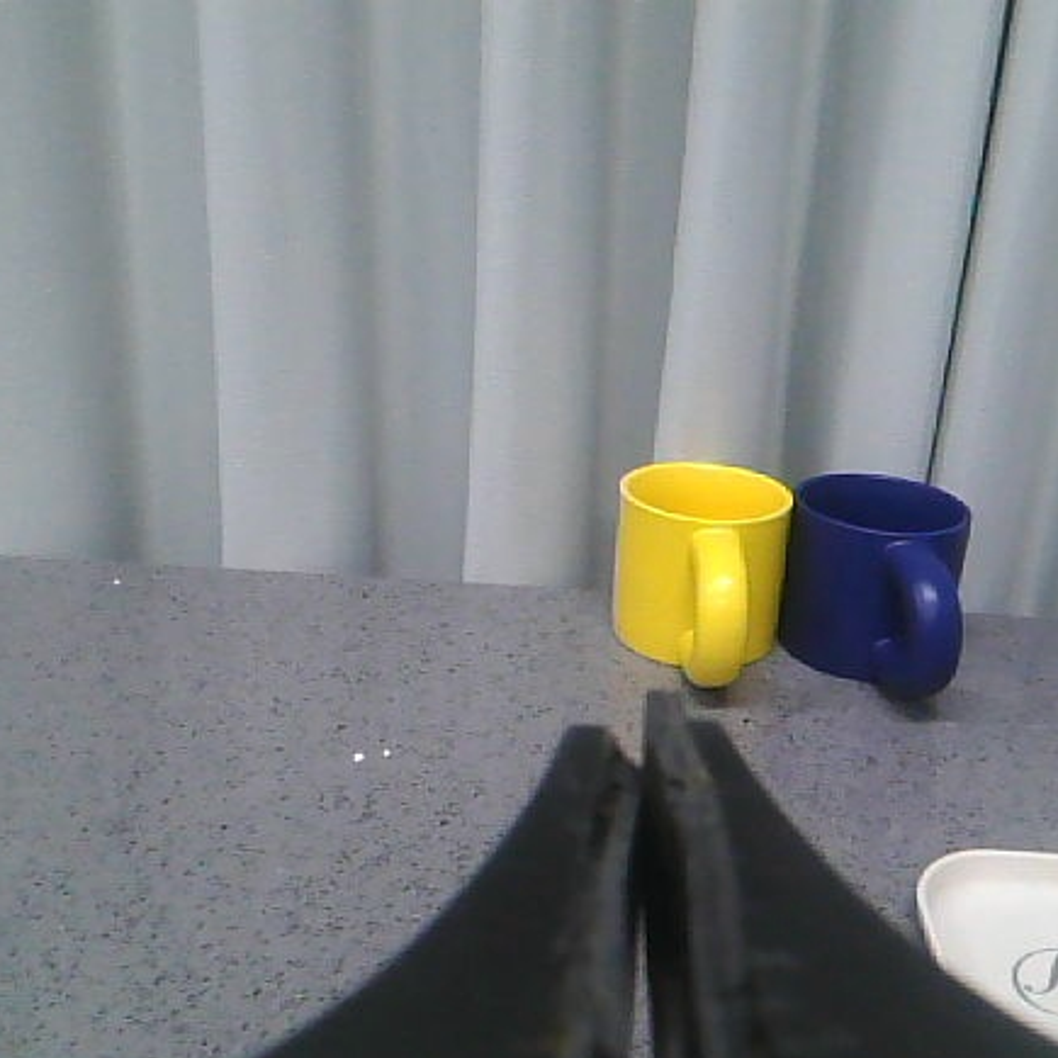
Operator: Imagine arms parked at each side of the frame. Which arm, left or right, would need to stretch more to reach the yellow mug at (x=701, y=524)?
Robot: left
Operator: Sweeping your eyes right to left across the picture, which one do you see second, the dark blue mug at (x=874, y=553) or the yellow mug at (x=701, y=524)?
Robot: the yellow mug
